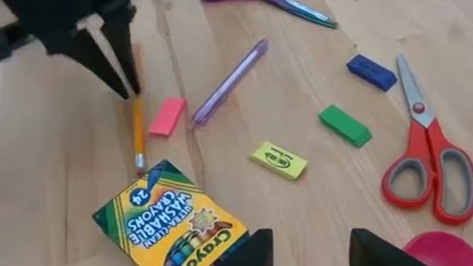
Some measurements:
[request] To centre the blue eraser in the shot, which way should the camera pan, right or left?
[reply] right
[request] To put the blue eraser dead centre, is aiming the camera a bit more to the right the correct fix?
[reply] yes
